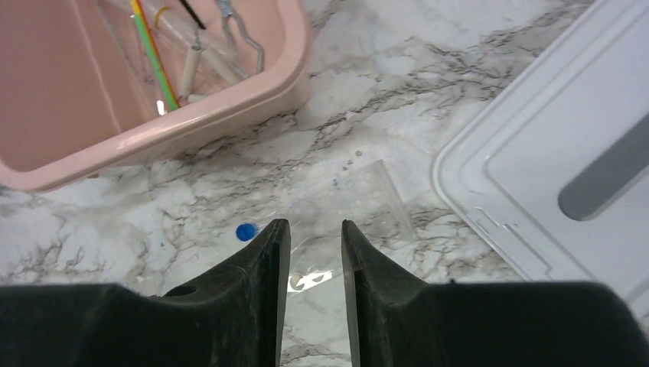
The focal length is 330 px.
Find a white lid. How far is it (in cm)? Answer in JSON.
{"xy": [537, 145], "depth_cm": 27.8}
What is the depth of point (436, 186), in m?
0.297
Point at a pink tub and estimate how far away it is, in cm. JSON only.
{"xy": [75, 131], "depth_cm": 25.2}
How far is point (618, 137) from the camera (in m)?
0.269
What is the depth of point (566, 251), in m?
0.279
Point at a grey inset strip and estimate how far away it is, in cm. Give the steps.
Location: (611, 173)
Edge pixels: (599, 156), (627, 188)
Span in the image = √((627 - 599)² + (188 - 156)²) = 43 px
Actual span ≈ 3.4 cm
Distance from the camera = focal length × actual span / span in the image = 330 × 3.4 / 43 = 26.1 cm
